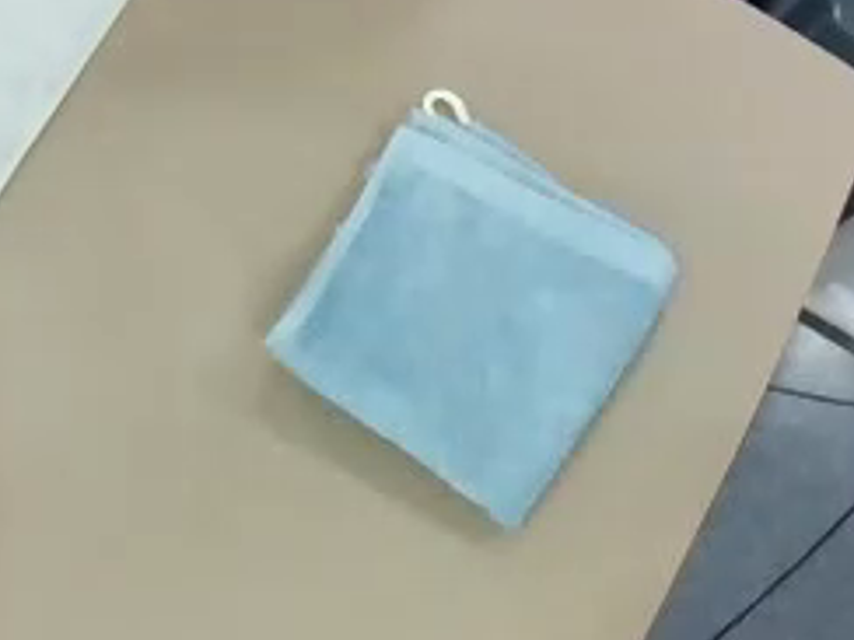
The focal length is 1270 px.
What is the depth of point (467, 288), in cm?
69.1
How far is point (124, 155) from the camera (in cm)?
71.7
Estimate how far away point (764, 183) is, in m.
0.73
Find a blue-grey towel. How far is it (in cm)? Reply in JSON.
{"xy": [477, 306], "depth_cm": 68.9}
